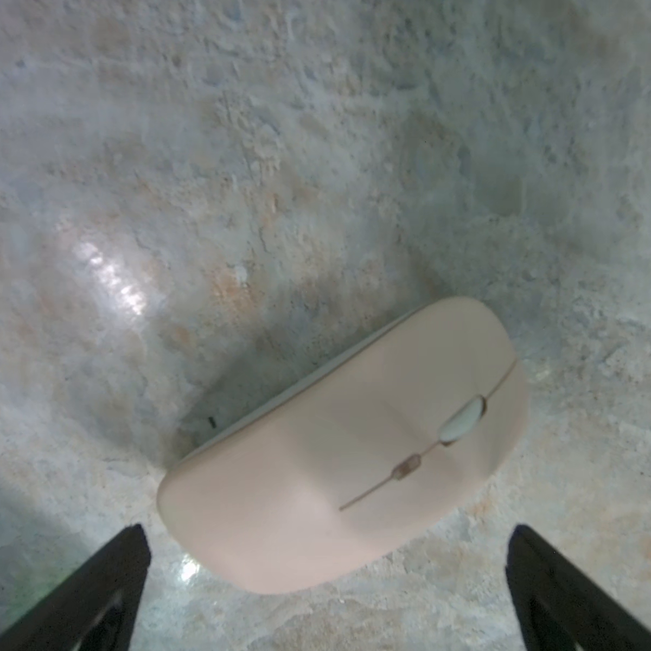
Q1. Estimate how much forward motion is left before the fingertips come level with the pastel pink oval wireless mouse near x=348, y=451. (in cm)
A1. 0.9 centimeters

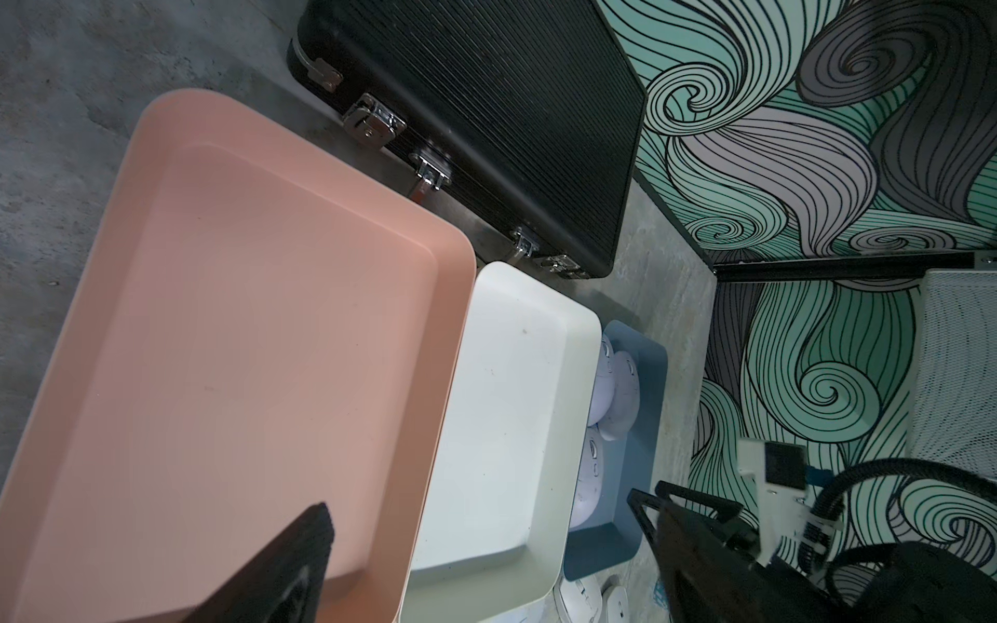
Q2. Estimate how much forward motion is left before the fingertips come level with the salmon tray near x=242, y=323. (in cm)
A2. 11.9 centimeters

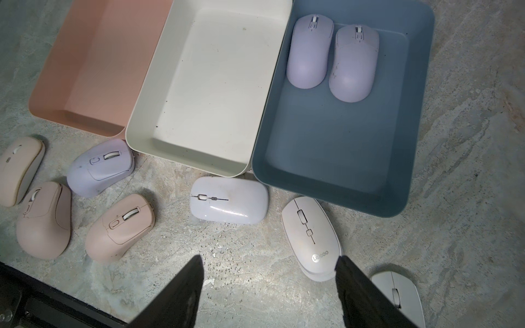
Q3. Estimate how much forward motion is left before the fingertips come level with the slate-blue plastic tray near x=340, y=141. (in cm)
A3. 19.1 centimeters

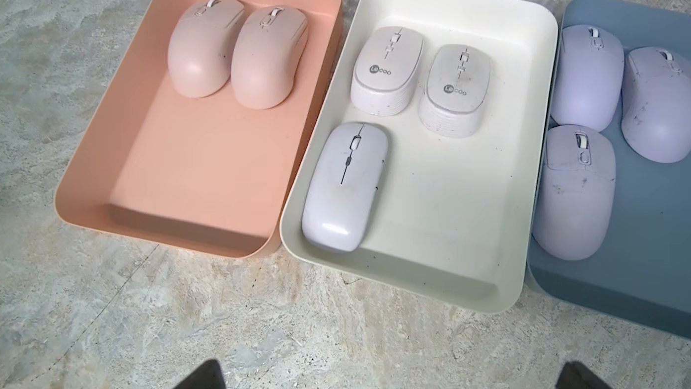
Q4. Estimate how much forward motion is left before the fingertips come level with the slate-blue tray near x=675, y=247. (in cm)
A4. 17.7 centimeters

